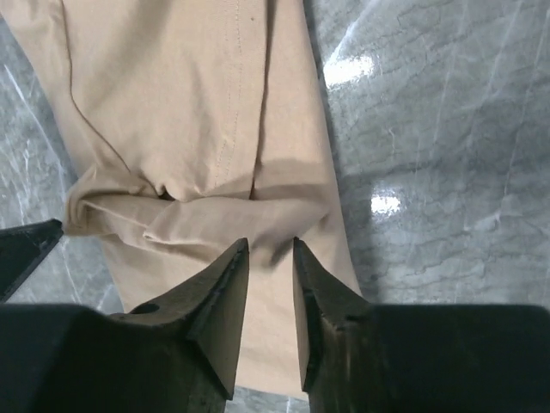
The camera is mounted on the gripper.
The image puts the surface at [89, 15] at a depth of 211 mm.
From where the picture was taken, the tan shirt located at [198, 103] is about 200 mm away.
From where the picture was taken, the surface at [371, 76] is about 160 mm away.
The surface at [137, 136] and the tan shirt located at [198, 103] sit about 56 mm from each other.
